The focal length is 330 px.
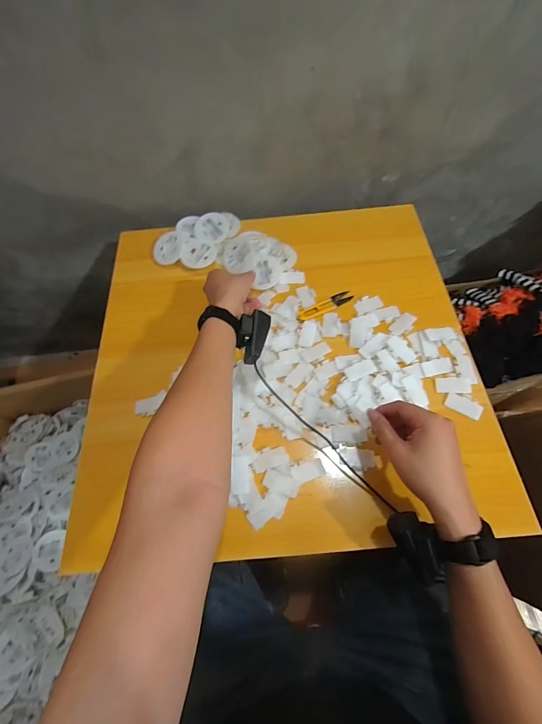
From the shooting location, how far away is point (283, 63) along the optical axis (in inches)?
19.85

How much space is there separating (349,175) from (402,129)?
0.11 meters

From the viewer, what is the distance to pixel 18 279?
0.88m

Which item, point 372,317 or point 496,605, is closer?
point 496,605

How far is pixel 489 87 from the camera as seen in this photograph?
1.765ft

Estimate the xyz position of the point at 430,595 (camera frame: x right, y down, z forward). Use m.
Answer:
(0.204, 0.299, 0.420)

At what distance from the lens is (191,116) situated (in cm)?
55.4

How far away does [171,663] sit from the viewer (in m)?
0.19

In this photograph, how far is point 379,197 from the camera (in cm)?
71.0

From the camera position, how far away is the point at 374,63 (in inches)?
19.79

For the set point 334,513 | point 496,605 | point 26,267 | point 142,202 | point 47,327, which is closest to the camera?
point 496,605

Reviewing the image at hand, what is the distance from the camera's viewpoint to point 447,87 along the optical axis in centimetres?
53.1

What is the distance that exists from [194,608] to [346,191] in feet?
2.43

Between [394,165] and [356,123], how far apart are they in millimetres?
120

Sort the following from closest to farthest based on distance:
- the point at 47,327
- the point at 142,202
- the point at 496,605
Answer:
the point at 496,605 < the point at 142,202 < the point at 47,327

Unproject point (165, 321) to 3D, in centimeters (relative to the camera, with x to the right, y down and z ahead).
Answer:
(-18.5, -7.1, 57.5)

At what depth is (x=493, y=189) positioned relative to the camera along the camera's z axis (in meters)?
0.71

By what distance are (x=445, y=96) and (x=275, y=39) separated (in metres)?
0.29

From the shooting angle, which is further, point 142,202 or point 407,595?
point 142,202

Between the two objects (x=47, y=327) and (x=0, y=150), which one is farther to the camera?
(x=47, y=327)

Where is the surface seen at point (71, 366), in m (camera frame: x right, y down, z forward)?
(-0.699, 0.016, 1.148)

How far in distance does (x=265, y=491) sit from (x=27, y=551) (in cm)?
50.1

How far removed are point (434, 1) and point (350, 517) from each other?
27.48 inches
